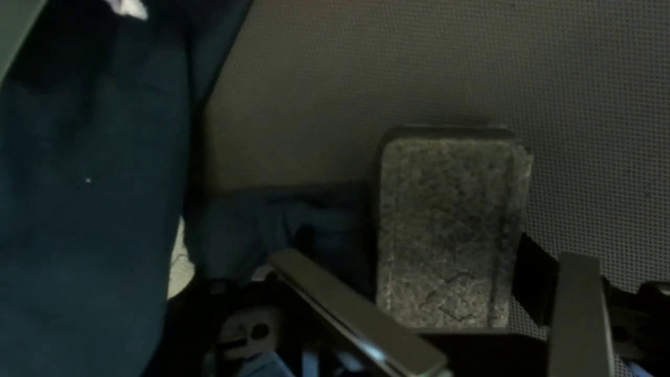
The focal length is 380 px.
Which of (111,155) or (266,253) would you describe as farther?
(266,253)

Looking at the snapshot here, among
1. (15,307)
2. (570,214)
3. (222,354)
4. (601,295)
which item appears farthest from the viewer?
(570,214)

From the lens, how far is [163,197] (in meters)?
0.15

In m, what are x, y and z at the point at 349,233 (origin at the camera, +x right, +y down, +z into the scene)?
(0.005, 0.017, 0.156)

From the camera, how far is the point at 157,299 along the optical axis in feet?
0.48

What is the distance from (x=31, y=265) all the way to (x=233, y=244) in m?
0.07

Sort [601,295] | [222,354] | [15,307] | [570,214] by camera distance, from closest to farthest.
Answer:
[222,354], [601,295], [15,307], [570,214]

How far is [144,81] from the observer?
14.5cm

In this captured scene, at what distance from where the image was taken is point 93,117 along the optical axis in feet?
0.45

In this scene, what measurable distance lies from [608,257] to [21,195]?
0.22 m

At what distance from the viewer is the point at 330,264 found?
155mm

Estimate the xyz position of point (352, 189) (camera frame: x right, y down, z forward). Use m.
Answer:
(0.007, -0.001, 0.165)

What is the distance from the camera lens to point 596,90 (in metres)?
0.14

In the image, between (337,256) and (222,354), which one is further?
(337,256)

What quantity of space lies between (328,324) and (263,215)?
0.08 m

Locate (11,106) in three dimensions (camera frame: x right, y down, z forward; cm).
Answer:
(-10.2, -2.7, 12.1)

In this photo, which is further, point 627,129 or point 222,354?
point 627,129

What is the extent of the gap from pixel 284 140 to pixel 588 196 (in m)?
0.13

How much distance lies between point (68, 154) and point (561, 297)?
160 millimetres

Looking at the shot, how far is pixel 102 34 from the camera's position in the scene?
13.5 cm

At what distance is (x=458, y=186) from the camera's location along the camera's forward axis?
0.13m

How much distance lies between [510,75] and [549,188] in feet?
0.16

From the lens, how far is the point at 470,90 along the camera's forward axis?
0.15 meters
